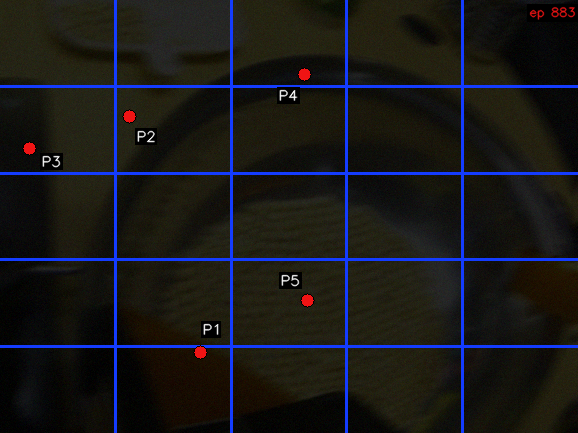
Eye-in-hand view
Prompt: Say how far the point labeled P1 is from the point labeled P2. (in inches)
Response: 8 inches

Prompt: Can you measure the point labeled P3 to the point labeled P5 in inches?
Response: 6 inches

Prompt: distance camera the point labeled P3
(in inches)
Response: 7 inches

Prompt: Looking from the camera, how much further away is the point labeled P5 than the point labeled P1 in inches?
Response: 4 inches

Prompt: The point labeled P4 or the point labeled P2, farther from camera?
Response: the point labeled P2

